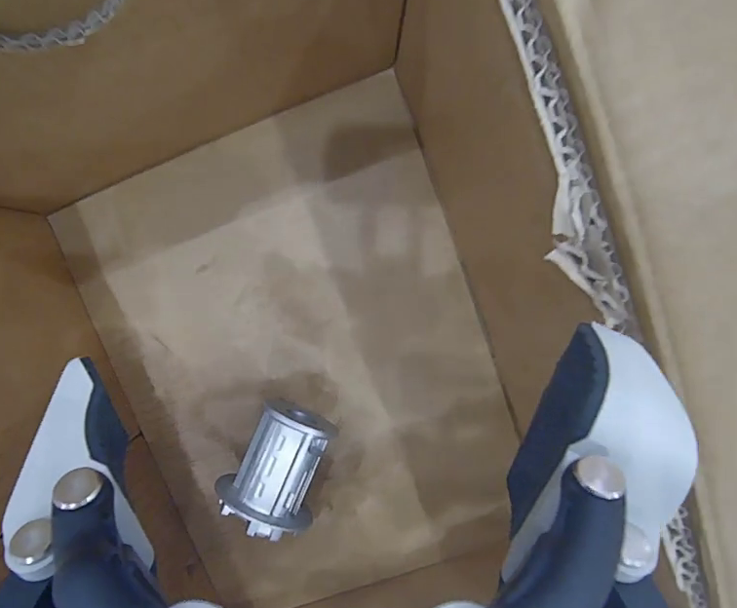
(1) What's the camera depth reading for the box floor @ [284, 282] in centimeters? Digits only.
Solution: 27.1
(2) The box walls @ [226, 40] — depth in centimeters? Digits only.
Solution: 17.1
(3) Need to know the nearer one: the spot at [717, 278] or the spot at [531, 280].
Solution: spot at [717, 278]
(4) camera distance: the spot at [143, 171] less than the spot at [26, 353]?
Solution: No.
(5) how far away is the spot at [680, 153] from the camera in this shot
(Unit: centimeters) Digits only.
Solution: 10.9
